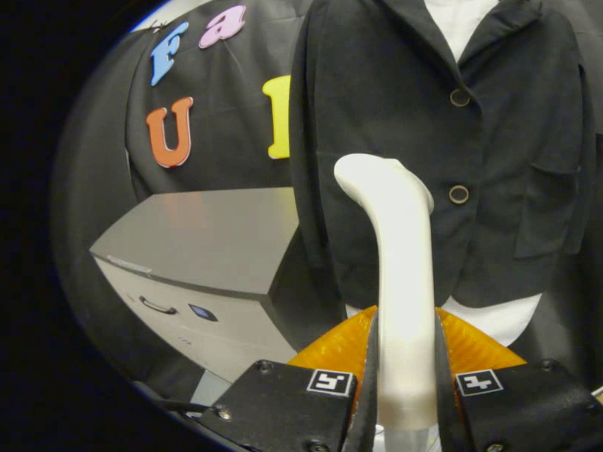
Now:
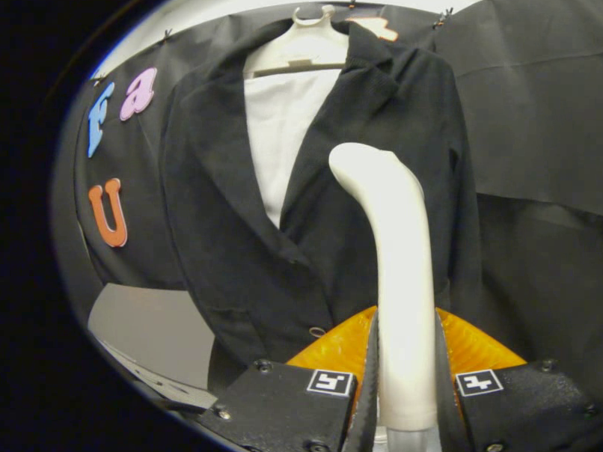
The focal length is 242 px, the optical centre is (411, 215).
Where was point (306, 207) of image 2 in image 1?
[482, 69]
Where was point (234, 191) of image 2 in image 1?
[428, 34]
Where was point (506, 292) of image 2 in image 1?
[589, 231]
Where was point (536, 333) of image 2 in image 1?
out of view
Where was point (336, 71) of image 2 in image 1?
out of view
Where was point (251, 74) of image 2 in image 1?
out of view
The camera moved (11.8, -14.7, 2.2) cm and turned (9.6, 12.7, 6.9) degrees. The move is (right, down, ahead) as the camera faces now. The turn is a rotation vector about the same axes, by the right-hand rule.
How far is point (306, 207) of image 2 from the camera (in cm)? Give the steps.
In image 1: (482, 69)
Lens distortion: too large to triangulate
Depth by eye ≈ 23.6 cm
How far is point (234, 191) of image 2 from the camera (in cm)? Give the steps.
In image 1: (428, 34)
Lens distortion: too large to triangulate
Depth by eye ≈ 17.9 cm
